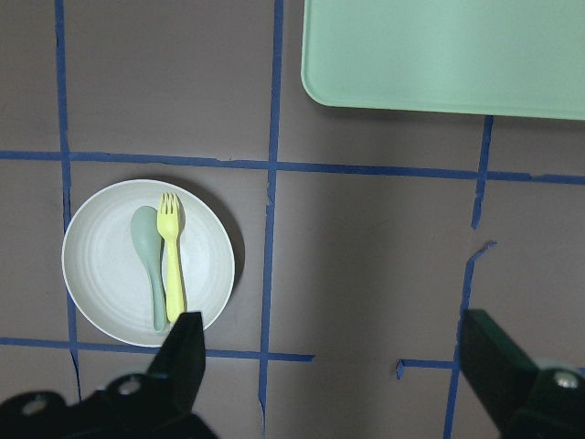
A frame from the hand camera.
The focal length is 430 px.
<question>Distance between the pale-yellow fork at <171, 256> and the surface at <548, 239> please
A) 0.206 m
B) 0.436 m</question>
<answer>B</answer>
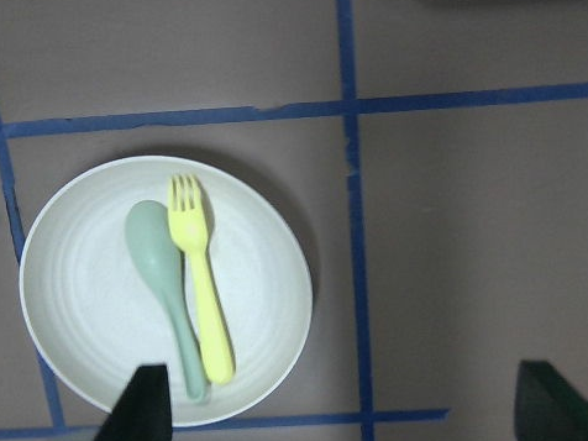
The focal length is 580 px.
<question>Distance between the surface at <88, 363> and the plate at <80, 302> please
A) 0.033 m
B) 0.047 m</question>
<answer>B</answer>
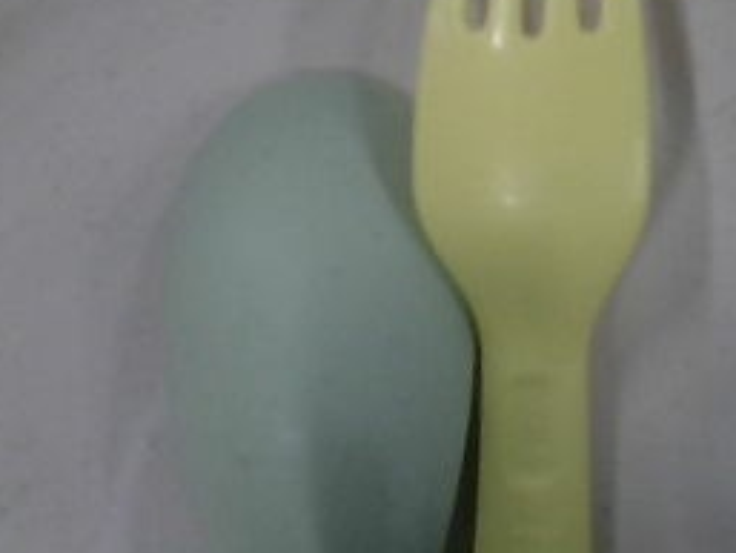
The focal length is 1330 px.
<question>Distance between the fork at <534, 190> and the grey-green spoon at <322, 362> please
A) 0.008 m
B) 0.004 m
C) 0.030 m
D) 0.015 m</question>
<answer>C</answer>
